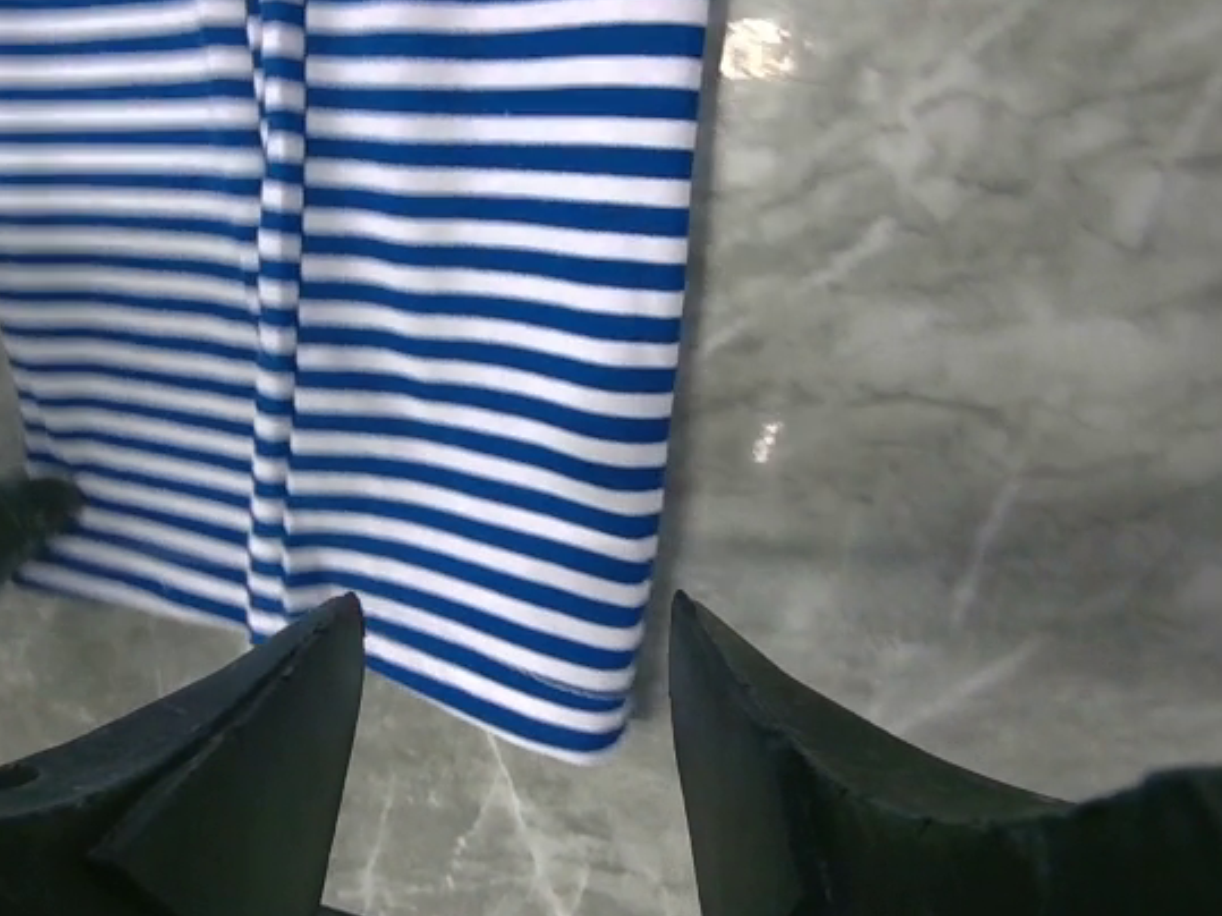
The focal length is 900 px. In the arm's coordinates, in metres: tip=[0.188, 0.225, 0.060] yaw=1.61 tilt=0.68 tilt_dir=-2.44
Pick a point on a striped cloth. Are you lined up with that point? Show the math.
Striped cloth: pixel (332, 239)
Where the gripper would land if lowered vertically: (612, 536)
Gap right in the picture ≈ -0.070 m
Gap up in the picture ≈ 0.057 m
Picture right, in the arm's axes = (cos(yaw), sin(yaw)) = (cos(1.61), sin(1.61)) = (-0.039, 0.999)
Picture up, in the arm's axes = (-sin(yaw), cos(yaw)) = (-0.999, -0.039)
Move = gap right × picture right + gap up × picture up = -0.070 × (-0.039, 0.999) + 0.057 × (-0.999, -0.039) = (-0.054, -0.072) m
Goal = tip + move = (0.188, 0.225) + (-0.054, -0.072) = (0.134, 0.153) m
Distance to move = √((-0.054)² + (-0.072)²) = 0.090 m
Lined up (within 0.02 m)? 0.090 ≥ 0.02, so no
